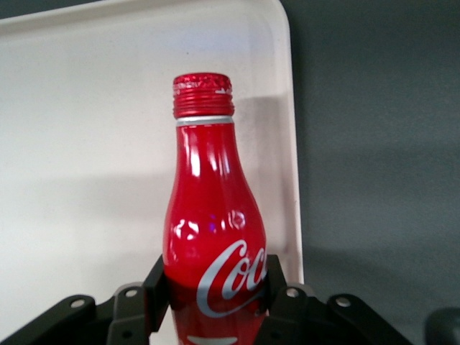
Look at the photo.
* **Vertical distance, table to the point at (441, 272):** 0.0 centimetres
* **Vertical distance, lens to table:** 18.9 centimetres
